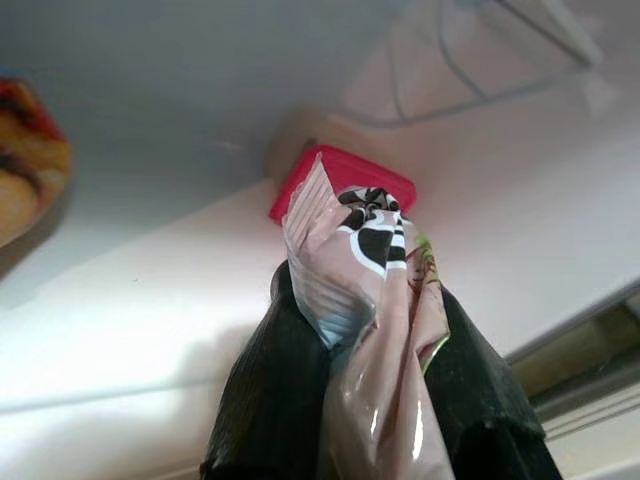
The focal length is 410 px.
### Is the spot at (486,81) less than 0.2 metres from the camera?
no

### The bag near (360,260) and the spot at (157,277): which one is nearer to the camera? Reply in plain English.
Of the bag near (360,260) and the spot at (157,277), the shallower in depth is the bag near (360,260).

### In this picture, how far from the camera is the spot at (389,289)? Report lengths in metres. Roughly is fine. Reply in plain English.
Along the camera's viewing axis, the spot at (389,289) is 0.07 metres out.

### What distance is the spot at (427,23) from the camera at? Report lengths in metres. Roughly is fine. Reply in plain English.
The distance between the lens and the spot at (427,23) is 0.24 metres.

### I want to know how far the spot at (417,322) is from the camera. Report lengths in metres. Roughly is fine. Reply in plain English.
From where the picture was taken, the spot at (417,322) is about 0.06 metres away.

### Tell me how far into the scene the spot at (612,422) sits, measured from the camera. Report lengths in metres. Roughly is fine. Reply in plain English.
Relative to the camera, the spot at (612,422) sits at a depth of 0.20 metres.

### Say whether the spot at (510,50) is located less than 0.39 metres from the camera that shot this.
yes

